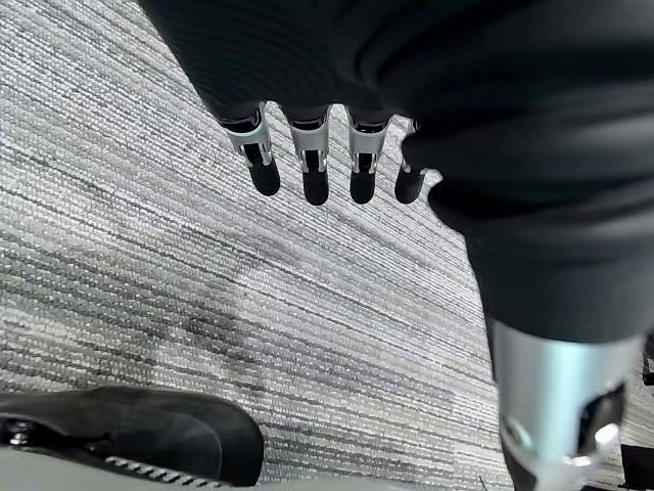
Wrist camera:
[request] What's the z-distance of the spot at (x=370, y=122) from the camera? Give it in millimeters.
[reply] About 139 mm
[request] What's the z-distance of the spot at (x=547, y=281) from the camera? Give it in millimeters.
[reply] About 56 mm
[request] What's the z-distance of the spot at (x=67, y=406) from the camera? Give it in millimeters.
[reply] About 159 mm
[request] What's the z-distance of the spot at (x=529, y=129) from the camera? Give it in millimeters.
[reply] About 46 mm
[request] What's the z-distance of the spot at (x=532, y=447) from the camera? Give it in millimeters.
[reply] About 73 mm
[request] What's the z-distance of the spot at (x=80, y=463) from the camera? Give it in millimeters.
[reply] About 148 mm
